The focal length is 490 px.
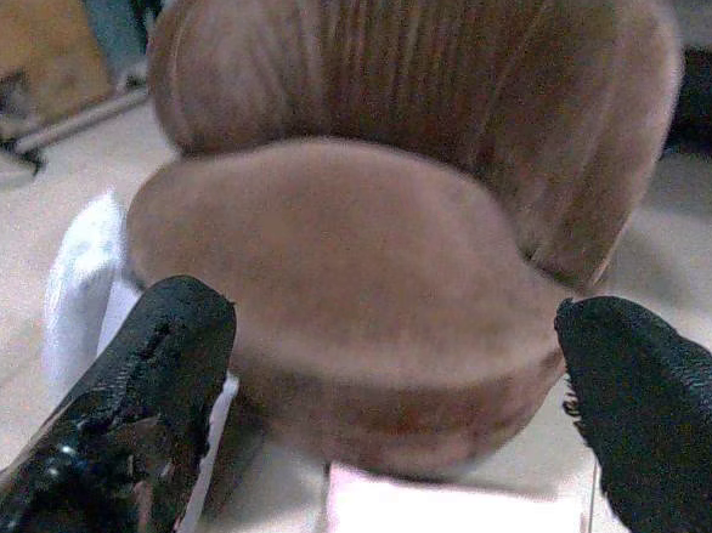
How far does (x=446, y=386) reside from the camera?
1.951 ft

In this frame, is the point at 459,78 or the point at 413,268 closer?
the point at 413,268

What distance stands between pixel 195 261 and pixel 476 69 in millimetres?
555

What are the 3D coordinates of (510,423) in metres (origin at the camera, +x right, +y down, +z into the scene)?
(0.238, 0.241, 0.757)

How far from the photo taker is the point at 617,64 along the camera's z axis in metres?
0.618

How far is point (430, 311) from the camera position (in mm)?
628

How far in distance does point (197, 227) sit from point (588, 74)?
0.587 metres

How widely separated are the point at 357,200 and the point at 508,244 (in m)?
0.245

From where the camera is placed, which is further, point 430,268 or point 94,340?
point 94,340

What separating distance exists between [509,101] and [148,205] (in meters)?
0.617

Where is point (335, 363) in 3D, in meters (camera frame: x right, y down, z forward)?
(-0.024, 0.117, 0.598)

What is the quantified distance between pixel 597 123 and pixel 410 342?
0.356 m

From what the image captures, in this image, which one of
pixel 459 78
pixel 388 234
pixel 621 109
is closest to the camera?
pixel 621 109

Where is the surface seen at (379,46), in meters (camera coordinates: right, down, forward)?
(0.044, -0.402, 0.900)

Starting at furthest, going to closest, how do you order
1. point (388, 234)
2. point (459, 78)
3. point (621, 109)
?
point (459, 78) > point (388, 234) > point (621, 109)

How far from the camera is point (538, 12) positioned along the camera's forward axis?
74.9 cm

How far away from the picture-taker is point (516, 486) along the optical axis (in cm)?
86.4

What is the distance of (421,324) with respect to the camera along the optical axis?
615 millimetres

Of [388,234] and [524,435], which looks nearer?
[388,234]

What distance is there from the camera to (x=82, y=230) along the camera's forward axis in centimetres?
81.6

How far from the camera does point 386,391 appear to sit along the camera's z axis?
1.964ft

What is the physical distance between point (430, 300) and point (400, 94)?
45.4 cm

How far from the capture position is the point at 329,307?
24.73 inches
